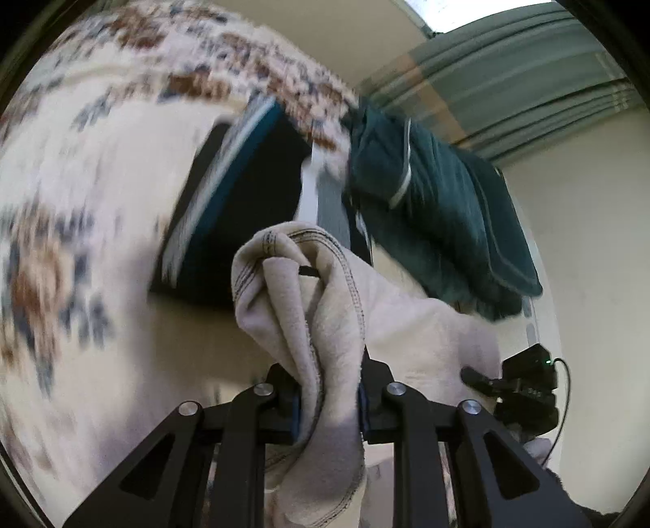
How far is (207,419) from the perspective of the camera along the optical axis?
65 mm

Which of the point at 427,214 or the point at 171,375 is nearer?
the point at 171,375

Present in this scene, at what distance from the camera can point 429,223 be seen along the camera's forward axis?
560 millimetres

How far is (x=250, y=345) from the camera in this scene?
315mm

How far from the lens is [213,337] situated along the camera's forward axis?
28.2 cm

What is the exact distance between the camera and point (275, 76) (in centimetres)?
56.6

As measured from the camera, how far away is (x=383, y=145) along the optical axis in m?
0.59

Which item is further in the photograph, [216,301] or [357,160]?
[357,160]

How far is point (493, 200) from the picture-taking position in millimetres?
727

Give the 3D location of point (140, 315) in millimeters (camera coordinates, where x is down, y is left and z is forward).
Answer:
(47, 209, 221)

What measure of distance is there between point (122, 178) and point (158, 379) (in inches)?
11.22

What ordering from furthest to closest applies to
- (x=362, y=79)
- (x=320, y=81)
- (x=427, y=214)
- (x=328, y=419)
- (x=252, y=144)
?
(x=362, y=79) → (x=320, y=81) → (x=427, y=214) → (x=252, y=144) → (x=328, y=419)

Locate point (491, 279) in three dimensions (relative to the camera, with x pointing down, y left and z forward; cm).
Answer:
(1.6, -47.8, 61.0)

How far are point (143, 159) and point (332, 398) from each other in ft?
1.37

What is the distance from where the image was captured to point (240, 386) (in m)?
0.28

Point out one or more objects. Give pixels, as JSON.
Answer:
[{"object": "beige fleece garment", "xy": [321, 309]}, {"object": "floral blanket", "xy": [94, 203]}]

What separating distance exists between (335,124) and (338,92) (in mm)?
263

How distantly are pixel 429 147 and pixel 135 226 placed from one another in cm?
66.7
